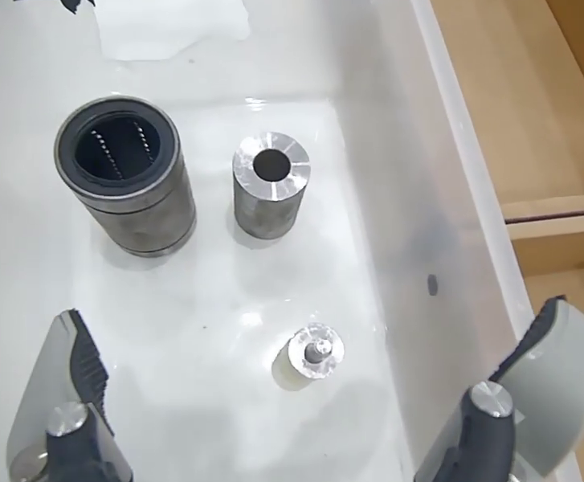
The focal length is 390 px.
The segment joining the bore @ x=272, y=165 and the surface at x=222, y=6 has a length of 85 mm.
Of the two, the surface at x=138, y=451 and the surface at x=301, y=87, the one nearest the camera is the surface at x=138, y=451.
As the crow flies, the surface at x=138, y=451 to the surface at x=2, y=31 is 211 mm.
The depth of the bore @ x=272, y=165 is 201 mm.
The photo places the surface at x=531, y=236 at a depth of 176 mm.
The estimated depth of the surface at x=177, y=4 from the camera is 201 mm.
